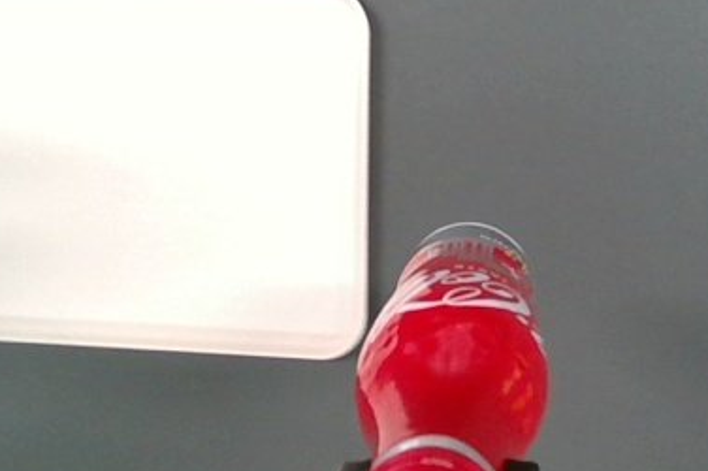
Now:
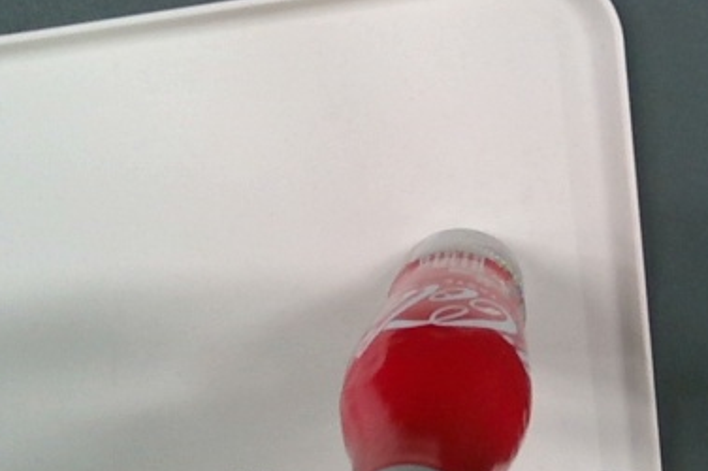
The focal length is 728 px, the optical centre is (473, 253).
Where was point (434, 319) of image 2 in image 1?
moved
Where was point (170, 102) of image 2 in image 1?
[125, 35]
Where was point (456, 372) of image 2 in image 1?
moved
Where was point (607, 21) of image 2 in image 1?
[363, 28]
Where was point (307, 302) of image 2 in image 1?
[180, 160]
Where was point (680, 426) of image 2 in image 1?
[384, 273]
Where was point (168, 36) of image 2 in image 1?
out of view
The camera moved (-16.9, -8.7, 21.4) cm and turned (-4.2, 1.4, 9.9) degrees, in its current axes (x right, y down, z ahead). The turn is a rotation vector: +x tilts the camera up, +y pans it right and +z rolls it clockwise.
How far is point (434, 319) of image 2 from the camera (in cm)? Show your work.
In image 1: it moved, so can't triangulate
Estimated depth: about 19.3 cm
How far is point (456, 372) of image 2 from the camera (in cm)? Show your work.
In image 1: it moved, so can't triangulate
Estimated depth: about 17.3 cm
